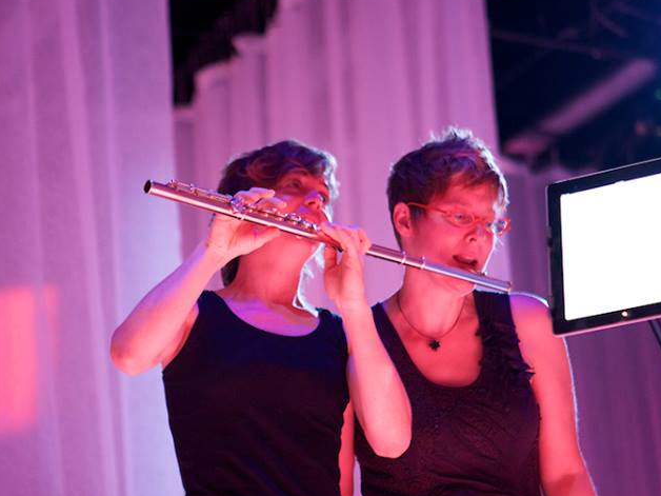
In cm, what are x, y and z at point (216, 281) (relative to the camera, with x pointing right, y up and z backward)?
(-43, -13, -373)

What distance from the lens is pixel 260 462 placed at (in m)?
1.61

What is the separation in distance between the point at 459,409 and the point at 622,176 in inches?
19.6

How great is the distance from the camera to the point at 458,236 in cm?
187

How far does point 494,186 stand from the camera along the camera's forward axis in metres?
1.90

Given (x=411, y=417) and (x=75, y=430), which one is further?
(x=75, y=430)

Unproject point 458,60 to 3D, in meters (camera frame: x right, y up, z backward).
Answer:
(0.40, 0.58, -3.15)

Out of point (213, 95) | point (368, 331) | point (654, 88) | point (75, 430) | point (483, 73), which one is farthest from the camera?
point (654, 88)

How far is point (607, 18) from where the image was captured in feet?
15.2

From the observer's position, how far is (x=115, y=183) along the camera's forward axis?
2251mm

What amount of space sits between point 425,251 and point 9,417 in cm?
89

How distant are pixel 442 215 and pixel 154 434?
844mm

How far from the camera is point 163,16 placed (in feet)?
8.05

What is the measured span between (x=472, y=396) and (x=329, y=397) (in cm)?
26

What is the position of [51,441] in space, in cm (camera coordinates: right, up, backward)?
(-57, -40, -202)

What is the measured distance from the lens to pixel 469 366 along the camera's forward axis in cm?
187

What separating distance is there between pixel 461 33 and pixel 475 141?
131 centimetres

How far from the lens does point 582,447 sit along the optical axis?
5500 millimetres

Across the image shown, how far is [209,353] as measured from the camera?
1665 mm

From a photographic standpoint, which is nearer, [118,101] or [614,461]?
[118,101]

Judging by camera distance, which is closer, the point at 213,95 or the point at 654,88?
the point at 213,95

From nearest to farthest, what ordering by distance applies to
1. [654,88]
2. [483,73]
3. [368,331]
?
[368,331]
[483,73]
[654,88]

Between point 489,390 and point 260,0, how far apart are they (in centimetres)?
266
